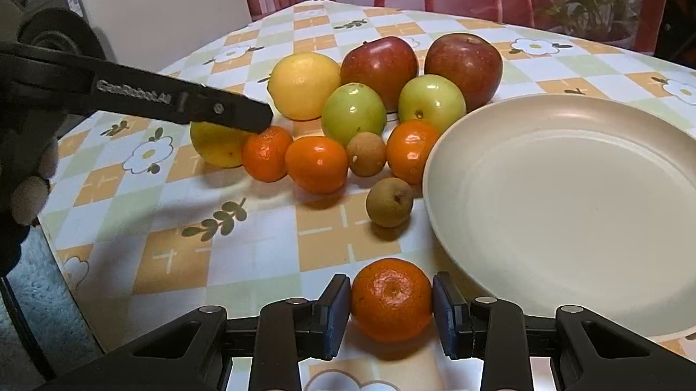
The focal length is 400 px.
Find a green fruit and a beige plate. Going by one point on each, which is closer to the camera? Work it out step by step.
Green fruit: at (355, 108), depth ≈ 25.8 cm
Beige plate: at (588, 202), depth ≈ 21.5 cm
Compare the depths: 21.5 < 25.8
Closer: beige plate
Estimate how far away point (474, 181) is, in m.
0.236
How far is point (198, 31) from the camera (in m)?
1.114
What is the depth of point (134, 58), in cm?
111.2
